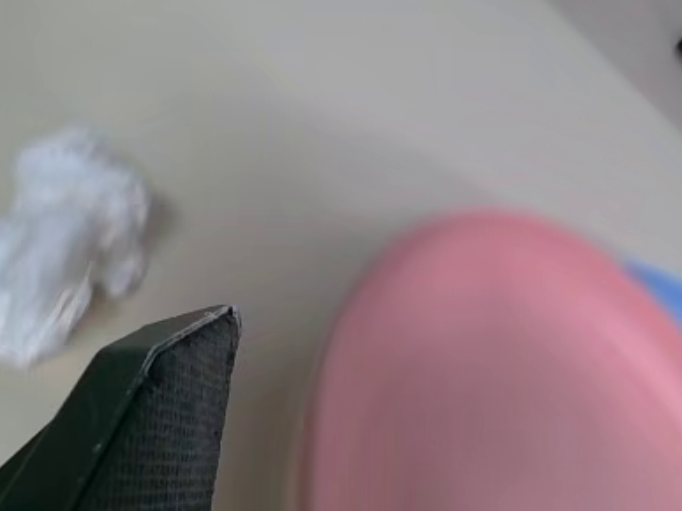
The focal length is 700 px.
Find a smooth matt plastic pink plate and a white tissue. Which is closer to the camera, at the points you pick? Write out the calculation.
Smooth matt plastic pink plate: pixel (499, 355), depth ≈ 21.1 cm
White tissue: pixel (69, 236), depth ≈ 15.6 cm
Compare the depths: 15.6 < 21.1
Closer to the camera: white tissue
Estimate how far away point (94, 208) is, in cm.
15.9
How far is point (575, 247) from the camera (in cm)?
23.7
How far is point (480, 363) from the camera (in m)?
0.205
